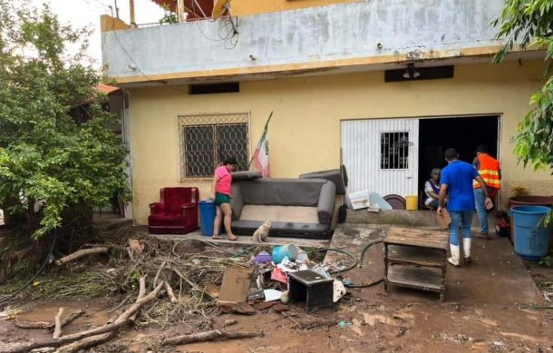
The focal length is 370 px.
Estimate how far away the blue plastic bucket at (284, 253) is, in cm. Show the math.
Endpoints: (271, 255), (298, 252)
Physical size ~ 40.9 cm
Apparent size = sqrt((298 - 271)**2 + (255 - 252)**2) = 27 px
Depth = focal length * physical size / apparent size = 370 * 40.9 / 27 = 560.5 cm
